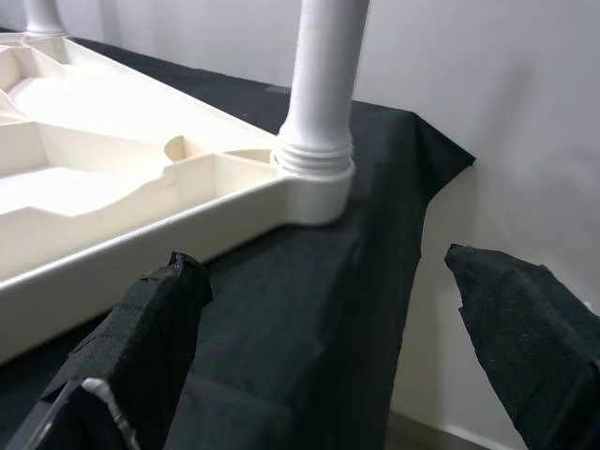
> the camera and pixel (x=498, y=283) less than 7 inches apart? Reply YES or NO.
YES
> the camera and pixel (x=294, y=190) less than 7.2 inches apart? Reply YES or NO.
NO
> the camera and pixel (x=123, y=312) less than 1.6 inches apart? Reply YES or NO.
NO
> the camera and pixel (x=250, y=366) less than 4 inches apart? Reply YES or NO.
NO
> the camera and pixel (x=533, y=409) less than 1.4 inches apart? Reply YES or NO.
NO
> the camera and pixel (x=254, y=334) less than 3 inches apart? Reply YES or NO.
NO
